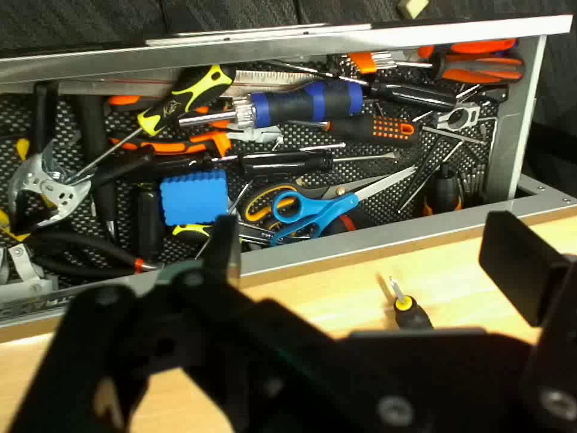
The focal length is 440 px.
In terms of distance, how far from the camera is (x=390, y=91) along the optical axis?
48.0cm

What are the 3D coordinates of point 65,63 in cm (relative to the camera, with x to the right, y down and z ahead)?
(-18.4, -12.7, 36.7)

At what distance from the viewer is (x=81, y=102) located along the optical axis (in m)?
0.41

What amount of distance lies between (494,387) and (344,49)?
0.39 m

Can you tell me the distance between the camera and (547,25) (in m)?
0.46

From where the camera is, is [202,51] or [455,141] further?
[455,141]

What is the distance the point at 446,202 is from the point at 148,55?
15.56 inches

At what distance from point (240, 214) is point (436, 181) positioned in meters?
0.26

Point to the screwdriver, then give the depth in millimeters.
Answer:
(412, 316), 480 millimeters

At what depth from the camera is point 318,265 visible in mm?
464

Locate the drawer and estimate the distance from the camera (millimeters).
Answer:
(272, 46), 397 millimeters

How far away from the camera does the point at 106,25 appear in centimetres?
112.0

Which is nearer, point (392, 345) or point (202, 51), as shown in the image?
point (392, 345)

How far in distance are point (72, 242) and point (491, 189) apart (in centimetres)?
52.7

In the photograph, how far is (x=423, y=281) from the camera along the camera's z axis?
1.635 feet

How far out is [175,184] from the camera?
45.1 centimetres

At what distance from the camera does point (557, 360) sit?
0.258ft

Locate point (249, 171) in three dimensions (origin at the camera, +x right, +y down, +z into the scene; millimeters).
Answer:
(-41, -48, 467)
